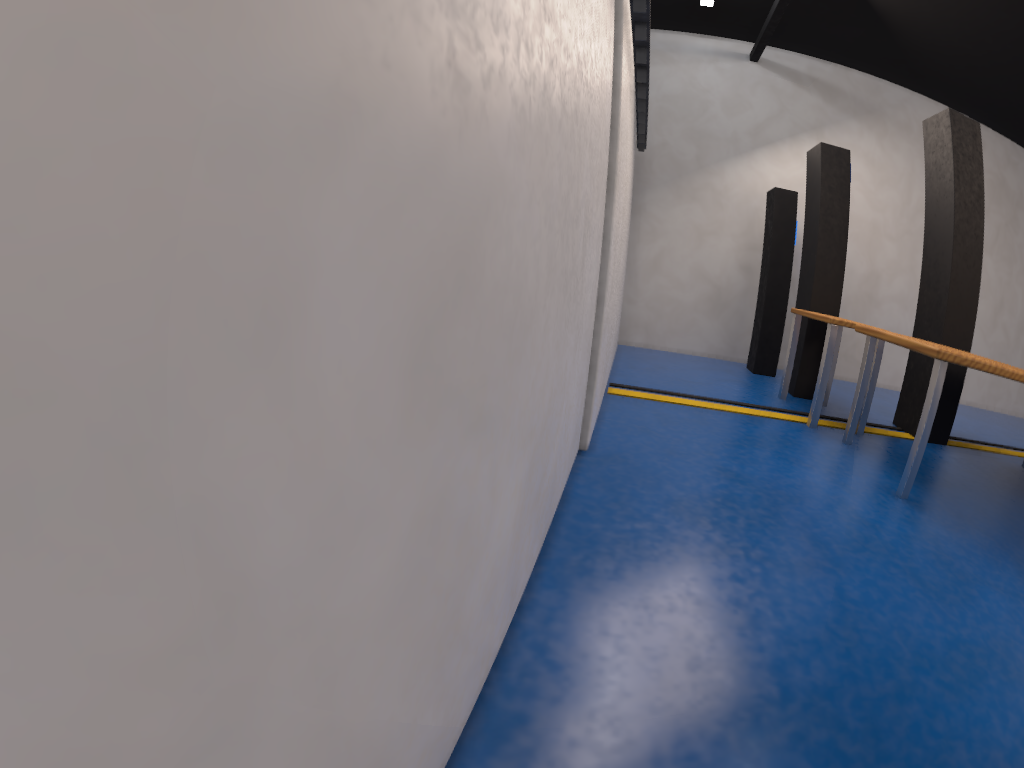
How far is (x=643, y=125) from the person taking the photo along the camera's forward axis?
10.540 feet

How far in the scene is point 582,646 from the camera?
865 millimetres

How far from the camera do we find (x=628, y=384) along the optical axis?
10.363ft

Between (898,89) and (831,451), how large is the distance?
5.032 metres

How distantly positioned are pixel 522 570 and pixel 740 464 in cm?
140.7

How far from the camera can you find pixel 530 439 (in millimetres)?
798

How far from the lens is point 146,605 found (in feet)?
0.364

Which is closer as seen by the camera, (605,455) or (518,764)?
(518,764)

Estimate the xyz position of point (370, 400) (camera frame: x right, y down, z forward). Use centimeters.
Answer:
(-8.9, 1.0, 26.6)

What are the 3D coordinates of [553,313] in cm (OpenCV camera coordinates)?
(8.0, -13.6, 84.0)

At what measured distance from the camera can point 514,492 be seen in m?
0.731

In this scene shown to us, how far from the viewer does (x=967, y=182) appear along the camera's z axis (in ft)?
5.507

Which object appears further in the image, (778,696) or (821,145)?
(821,145)

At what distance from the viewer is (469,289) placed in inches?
15.77

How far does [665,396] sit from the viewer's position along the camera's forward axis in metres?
2.869

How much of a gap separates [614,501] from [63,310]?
159.4 cm

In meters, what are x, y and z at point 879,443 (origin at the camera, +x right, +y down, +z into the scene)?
(2.463, 0.399, 2.201)

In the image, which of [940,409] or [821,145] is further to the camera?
[821,145]

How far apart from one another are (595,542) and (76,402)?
1.339 meters

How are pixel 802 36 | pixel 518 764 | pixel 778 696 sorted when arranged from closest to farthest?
pixel 518 764 < pixel 778 696 < pixel 802 36

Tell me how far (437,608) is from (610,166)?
170.8cm

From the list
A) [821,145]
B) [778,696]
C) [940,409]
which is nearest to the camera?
[778,696]

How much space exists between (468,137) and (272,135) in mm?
226
